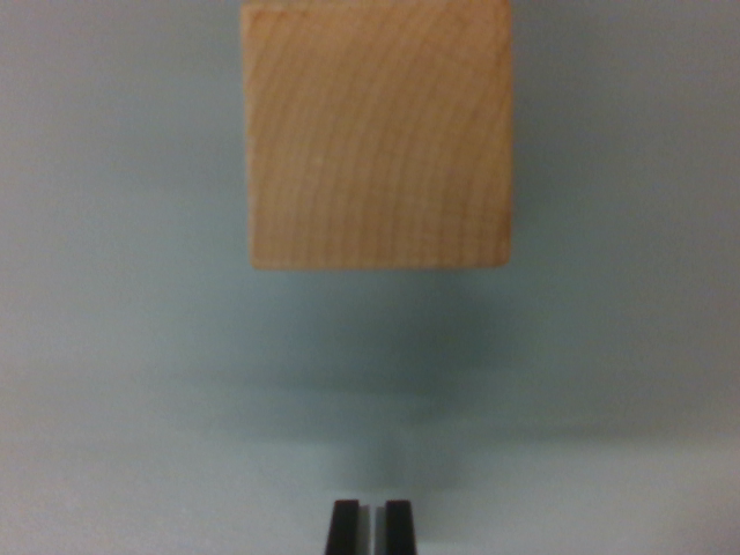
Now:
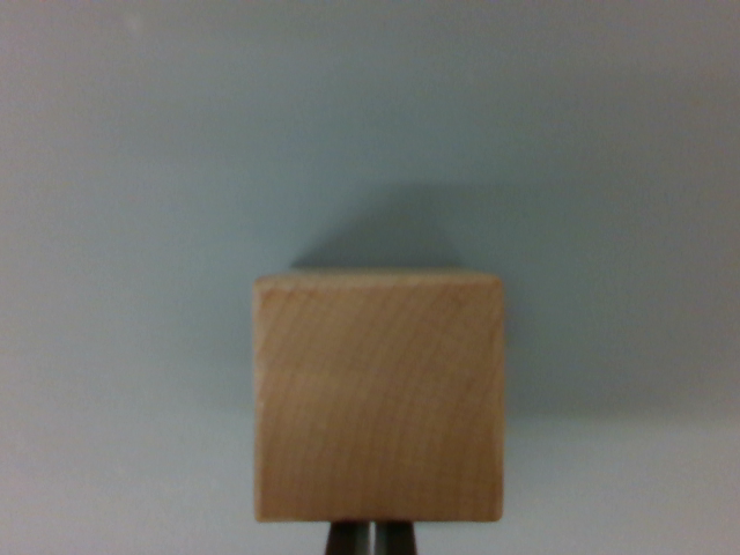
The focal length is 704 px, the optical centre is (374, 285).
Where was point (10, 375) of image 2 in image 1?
out of view
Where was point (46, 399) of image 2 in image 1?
[23, 106]
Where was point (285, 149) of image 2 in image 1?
out of view
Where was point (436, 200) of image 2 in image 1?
out of view
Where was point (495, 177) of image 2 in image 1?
out of view
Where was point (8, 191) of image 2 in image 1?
out of view
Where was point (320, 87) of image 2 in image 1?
out of view
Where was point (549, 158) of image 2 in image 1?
out of view
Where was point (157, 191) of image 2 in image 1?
out of view
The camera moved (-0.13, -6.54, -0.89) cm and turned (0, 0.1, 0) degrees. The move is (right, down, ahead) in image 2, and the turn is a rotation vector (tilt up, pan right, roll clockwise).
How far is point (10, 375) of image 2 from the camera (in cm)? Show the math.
Same point in image 1: out of view, so can't triangulate
Depth by eye ≈ 16.4 cm
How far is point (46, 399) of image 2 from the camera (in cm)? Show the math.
Same point in image 1: (23, 106)
Lens distortion: small
Without the rotation = (23, 106) rotated by (0, -0.1, 0) degrees = (21, 106)
Parallax in y = 106 − 399 = -293 px
Pixels from centre = 106 − 285 = -179 px
Depth = (focal length × move down − pixels from centre × move ahead) / parallax = (704 × (-6.54) − (-179) × (-0.89)) / (-293) = (-4604.16 − 159.31) / (-293) = -4763.47 / (-293) = 16.3 cm
